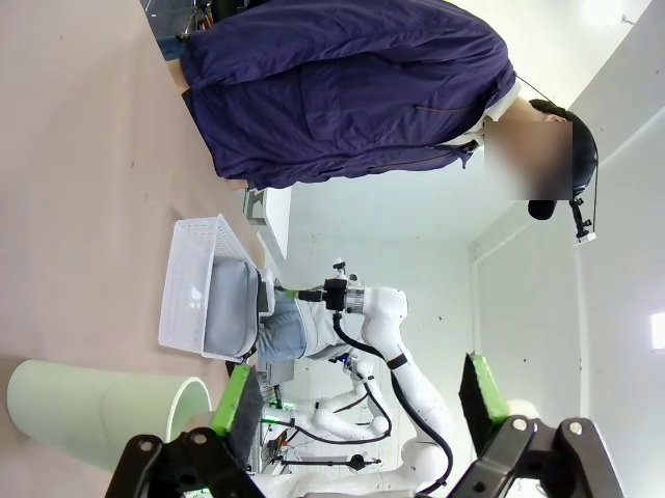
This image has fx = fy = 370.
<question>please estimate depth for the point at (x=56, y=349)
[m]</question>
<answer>0.27 meters</answer>
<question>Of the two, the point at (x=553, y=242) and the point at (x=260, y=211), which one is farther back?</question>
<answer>the point at (x=553, y=242)</answer>
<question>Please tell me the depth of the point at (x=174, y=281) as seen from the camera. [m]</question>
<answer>0.53 meters</answer>
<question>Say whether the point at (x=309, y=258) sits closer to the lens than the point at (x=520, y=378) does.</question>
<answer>no</answer>
